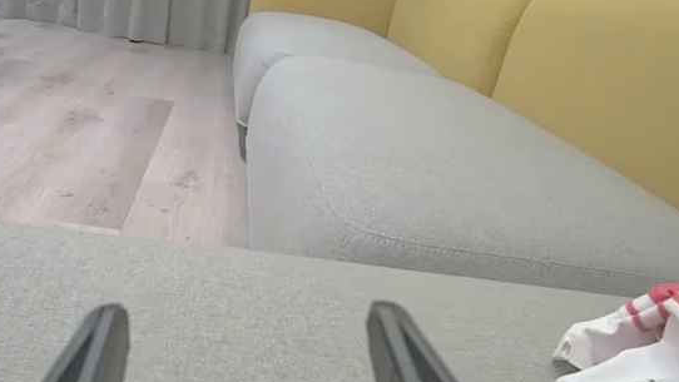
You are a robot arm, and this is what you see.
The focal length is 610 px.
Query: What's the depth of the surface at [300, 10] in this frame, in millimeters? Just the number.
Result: 2816
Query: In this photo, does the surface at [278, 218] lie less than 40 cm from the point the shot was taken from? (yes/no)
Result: no
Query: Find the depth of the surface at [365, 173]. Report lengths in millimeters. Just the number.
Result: 741
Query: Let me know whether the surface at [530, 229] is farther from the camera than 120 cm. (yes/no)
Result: no
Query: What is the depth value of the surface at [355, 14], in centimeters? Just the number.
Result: 281.7
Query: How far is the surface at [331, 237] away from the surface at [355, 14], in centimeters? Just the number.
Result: 231.6
